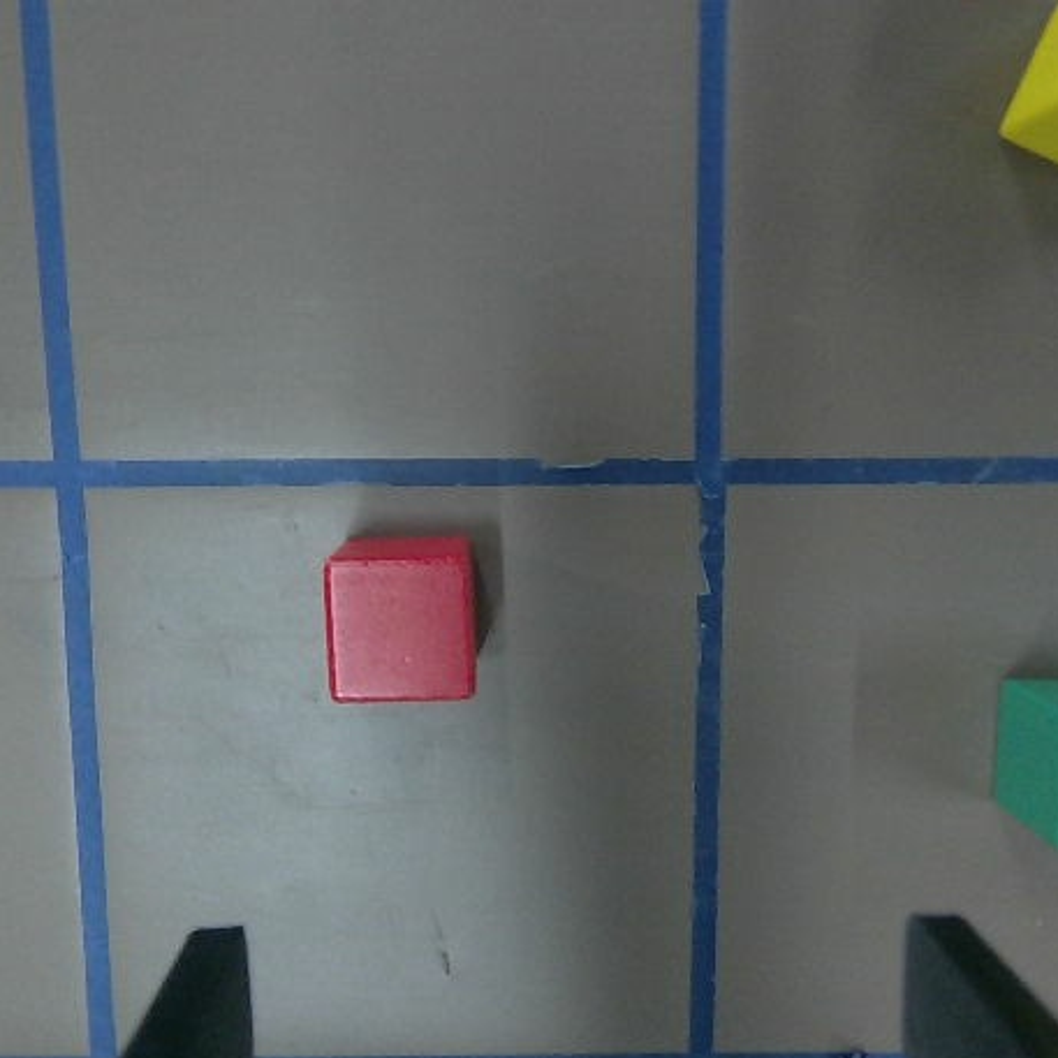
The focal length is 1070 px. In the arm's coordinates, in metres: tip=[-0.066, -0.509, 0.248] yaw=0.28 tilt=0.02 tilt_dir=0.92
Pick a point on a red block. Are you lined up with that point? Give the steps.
Red block: at (399, 591)
Going straight down, the gripper lands at: (513, 642)
Gap right in the picture ≈ -0.040 m
Gap up in the picture ≈ 0.027 m
Picture right, in the arm's axes = (cos(yaw), sin(yaw)) = (cos(0.28), sin(0.28)) = (0.961, 0.276)
Picture up, in the arm's axes = (-sin(yaw), cos(yaw)) = (-0.276, 0.961)
Move = gap right × picture right + gap up × picture up = -0.040 × (0.961, 0.276) + 0.027 × (-0.276, 0.961) = (-0.046, 0.015) m
Target = tip + move = (-0.066, -0.509) + (-0.046, 0.015) = (-0.112, -0.494) m
Length of the move = √((-0.046)² + 0.015²) = 0.048 m
Lined up (within 0.02 m)? 0.048 ≥ 0.02, so no
